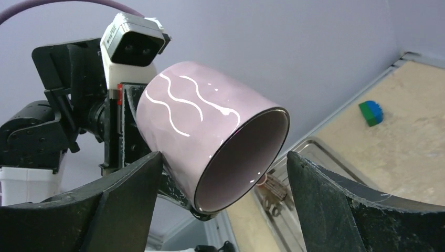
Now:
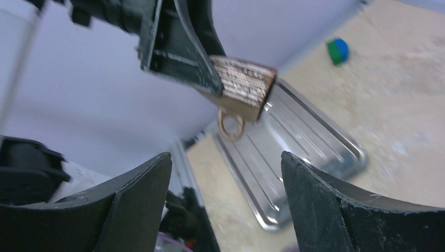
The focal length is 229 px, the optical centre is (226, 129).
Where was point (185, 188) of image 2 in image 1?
[224, 242]
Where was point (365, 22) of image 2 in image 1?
[396, 84]
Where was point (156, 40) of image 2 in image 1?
moved
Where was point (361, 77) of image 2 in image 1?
[398, 138]
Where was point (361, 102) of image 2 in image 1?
[400, 163]
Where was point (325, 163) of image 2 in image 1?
hidden
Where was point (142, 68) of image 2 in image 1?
moved
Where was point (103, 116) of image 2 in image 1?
hidden
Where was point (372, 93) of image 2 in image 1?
[411, 155]
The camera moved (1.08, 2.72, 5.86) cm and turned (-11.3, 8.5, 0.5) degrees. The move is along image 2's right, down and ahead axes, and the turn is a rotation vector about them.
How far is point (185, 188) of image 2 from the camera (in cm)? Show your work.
In image 1: (224, 242)
Lens distortion: small
Corrected for the turn = (224, 242) rotated by (11.3, -8.5, -0.5) degrees = (192, 191)
Parallax in x = 192 - 185 = 7 px, too small to triangulate
Estimated depth ≈ 63.3 cm
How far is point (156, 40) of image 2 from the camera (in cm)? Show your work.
In image 1: it moved, so can't triangulate
Estimated depth ≈ 22.3 cm
